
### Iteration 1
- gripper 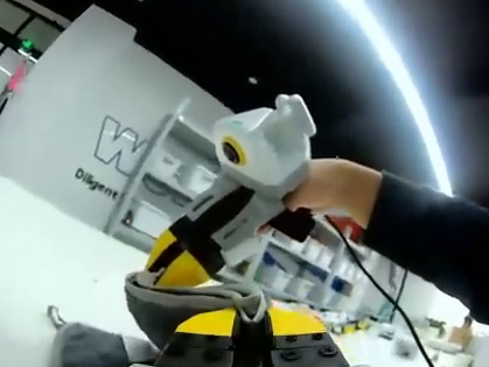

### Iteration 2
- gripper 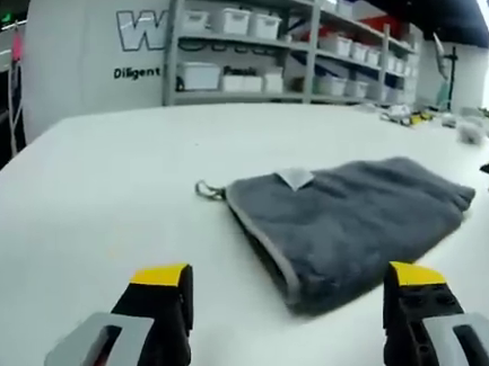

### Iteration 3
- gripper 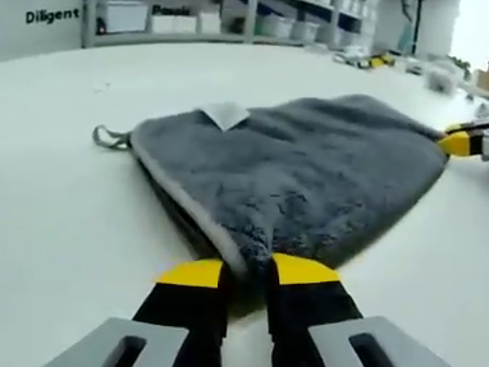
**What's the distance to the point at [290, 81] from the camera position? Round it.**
56 cm.

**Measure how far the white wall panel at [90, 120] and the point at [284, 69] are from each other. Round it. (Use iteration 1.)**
231 cm.

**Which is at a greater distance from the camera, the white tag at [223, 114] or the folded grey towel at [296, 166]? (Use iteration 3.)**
The white tag.

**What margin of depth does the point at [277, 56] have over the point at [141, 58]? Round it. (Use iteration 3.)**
28 cm.

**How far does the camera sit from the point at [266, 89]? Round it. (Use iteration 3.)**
47 cm.

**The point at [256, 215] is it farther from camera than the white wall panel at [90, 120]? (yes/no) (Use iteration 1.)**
No.

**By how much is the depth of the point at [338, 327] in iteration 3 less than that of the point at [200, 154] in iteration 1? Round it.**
290 cm.

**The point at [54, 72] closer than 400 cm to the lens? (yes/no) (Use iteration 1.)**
Yes.

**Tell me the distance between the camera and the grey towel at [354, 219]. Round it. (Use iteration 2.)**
22 cm.

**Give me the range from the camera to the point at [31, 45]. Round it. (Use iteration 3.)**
165 cm.

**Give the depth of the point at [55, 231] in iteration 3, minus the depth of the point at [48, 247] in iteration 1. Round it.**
-25 cm.

